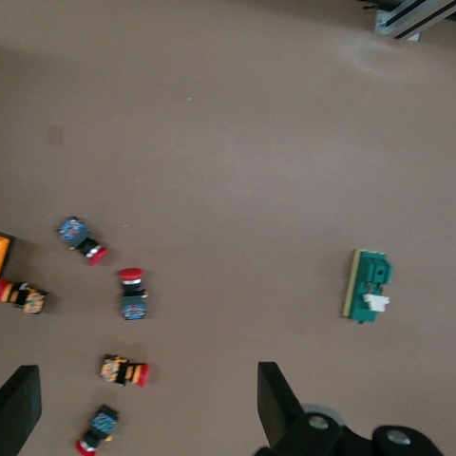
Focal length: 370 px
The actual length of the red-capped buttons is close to 3.0 inches.
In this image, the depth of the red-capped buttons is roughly 23.4 inches.
